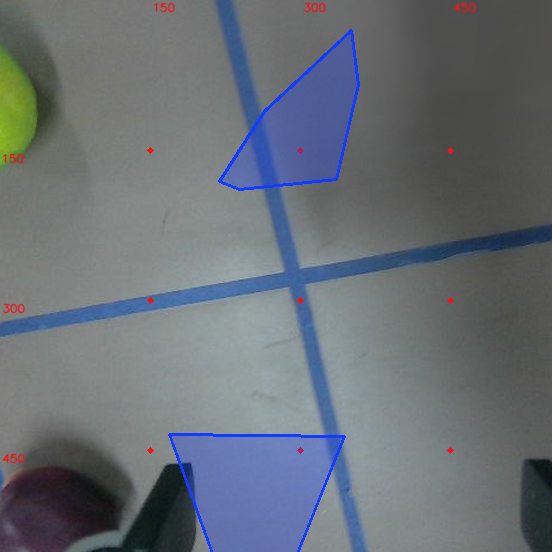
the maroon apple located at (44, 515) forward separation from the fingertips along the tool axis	15.2 cm
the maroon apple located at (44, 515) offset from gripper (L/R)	left 17.6 cm
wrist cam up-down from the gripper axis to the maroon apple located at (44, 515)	down 10.3 cm
